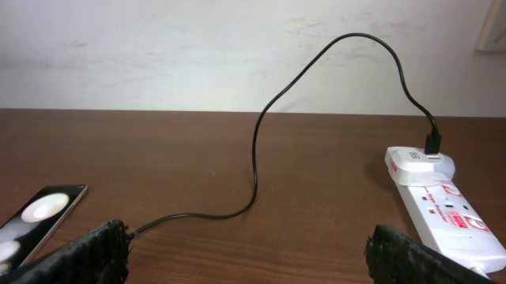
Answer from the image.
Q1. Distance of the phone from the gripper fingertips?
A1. about 0.377 metres

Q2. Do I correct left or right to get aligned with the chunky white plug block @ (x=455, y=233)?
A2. right

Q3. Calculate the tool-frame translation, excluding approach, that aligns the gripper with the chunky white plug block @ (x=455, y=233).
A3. 0.209 metres right and 0.123 metres down

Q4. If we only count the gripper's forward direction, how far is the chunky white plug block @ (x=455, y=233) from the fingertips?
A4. about 0.127 metres

